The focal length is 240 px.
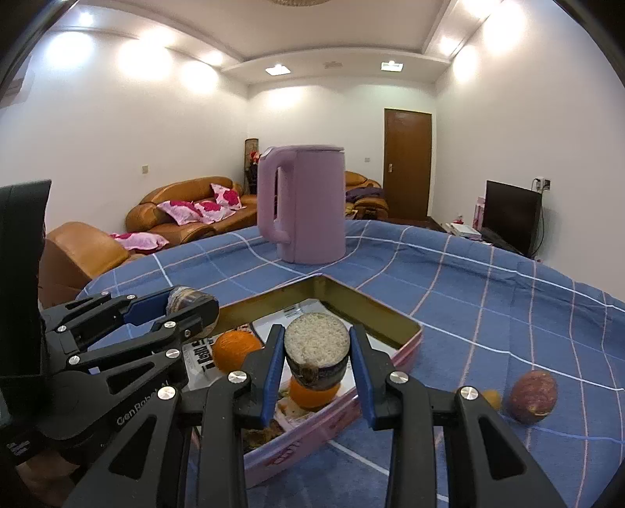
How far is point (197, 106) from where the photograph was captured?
102.30 inches

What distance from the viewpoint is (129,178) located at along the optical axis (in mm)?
1882

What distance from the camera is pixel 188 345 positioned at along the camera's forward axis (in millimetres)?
212

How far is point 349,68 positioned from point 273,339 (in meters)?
4.559

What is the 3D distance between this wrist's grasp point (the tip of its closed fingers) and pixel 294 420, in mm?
88

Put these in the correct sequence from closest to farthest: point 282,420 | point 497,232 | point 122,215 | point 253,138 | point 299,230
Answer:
point 282,420
point 299,230
point 497,232
point 122,215
point 253,138

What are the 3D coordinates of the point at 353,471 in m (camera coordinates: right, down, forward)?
(0.026, 0.137, 0.118)

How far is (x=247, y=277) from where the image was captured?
1.261 feet

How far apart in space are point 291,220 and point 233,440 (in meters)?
0.387

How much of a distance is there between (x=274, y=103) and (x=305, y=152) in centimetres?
457.2

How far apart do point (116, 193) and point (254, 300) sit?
2.640 meters

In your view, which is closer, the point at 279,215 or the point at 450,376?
the point at 450,376

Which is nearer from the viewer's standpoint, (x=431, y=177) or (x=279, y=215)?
(x=279, y=215)

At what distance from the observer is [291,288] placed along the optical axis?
276 millimetres

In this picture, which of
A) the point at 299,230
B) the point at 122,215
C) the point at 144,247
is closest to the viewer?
the point at 299,230

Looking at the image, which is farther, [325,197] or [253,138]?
[253,138]

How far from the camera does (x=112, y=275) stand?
321mm

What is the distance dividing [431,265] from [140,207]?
2.597m

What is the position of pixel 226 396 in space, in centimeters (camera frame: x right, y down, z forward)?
(-2.8, 4.0, 6.5)

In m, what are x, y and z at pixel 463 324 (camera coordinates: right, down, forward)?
(0.189, 0.072, 0.260)

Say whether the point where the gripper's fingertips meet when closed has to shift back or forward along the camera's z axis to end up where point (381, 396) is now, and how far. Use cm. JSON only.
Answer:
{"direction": "back", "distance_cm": 6.0}

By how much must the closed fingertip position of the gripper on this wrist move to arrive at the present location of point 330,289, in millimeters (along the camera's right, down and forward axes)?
(17, -12, 162)

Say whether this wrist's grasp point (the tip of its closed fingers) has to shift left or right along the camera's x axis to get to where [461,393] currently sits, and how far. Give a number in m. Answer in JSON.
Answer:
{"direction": "right", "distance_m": 0.047}

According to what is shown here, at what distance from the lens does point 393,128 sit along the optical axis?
3.579 m

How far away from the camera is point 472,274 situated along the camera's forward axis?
1.112ft

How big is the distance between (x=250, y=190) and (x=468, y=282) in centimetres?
417.5

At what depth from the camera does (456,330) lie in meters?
0.251
